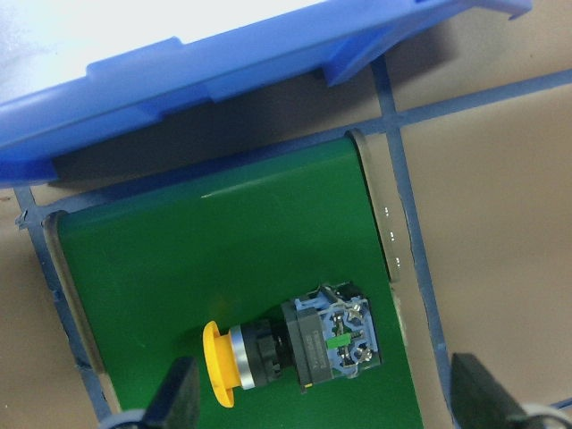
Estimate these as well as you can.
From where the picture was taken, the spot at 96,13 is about 0.221 meters away.
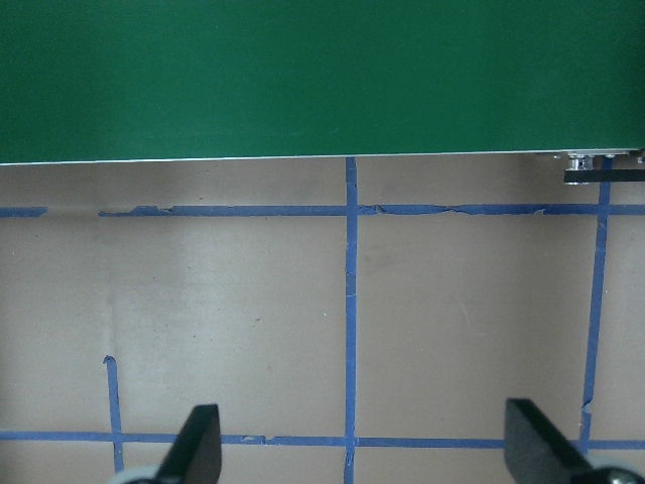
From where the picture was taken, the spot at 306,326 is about 0.470 meters away.
